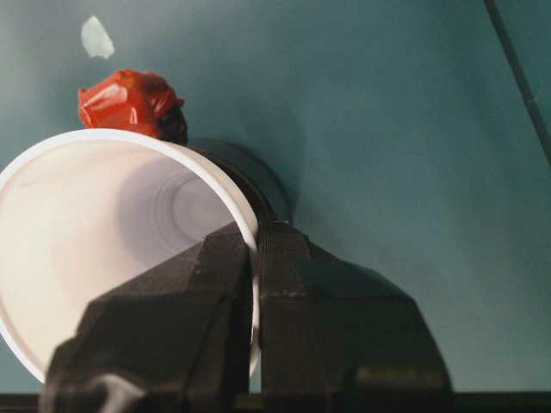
the spot at pixel (x=298, y=131) camera depth (cm): 22.7
depth reading for the spot at pixel (x=410, y=274) (cm): 23.8
dist the spot at pixel (x=119, y=251) to the spot at pixel (x=298, y=131) (cm): 9.6
farther object (the spot at pixel (x=530, y=151) | the spot at pixel (x=119, y=251)): spot at pixel (x=530, y=151)
lens-to-spot at pixel (x=468, y=383) distance (cm): 24.7
the spot at pixel (x=67, y=42) depth (from camera) (cm): 22.5
distance from camera to the spot at pixel (x=485, y=243) (cm): 23.2
direct distance the spot at pixel (x=468, y=383)–the spot at pixel (x=530, y=151) (cm): 10.8
